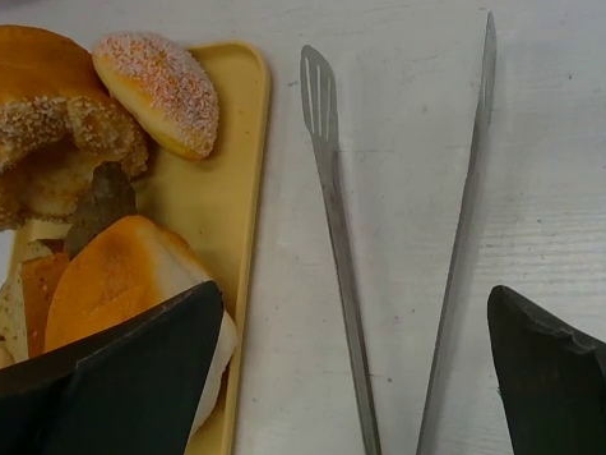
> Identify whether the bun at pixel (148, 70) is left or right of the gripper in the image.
left
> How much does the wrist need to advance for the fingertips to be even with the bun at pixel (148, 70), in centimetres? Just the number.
18.9
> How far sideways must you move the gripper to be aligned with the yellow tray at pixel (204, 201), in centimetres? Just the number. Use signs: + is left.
11.2
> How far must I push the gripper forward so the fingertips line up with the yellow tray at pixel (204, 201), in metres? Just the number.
0.157
